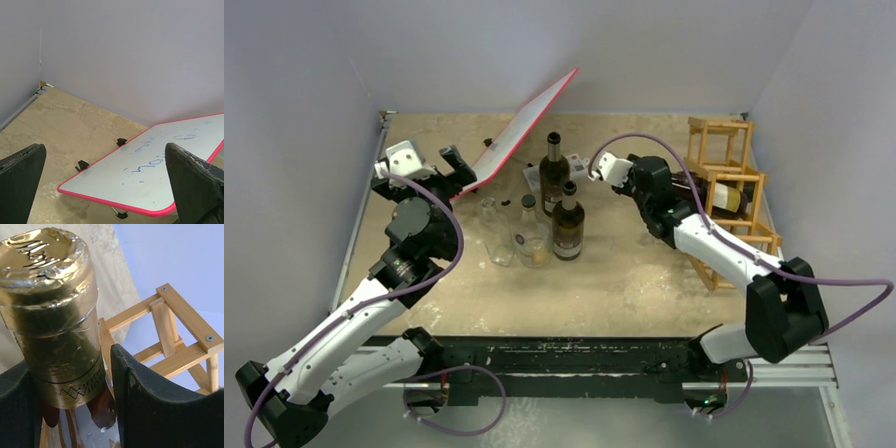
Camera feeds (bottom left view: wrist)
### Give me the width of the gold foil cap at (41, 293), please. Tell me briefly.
The gold foil cap at (41, 293): about 3.2 centimeters.

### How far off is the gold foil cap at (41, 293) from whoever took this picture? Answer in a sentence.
The gold foil cap at (41, 293) sits about 7.2 centimeters away.

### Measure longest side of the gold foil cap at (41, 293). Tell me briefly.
Estimated 8.0 centimeters.

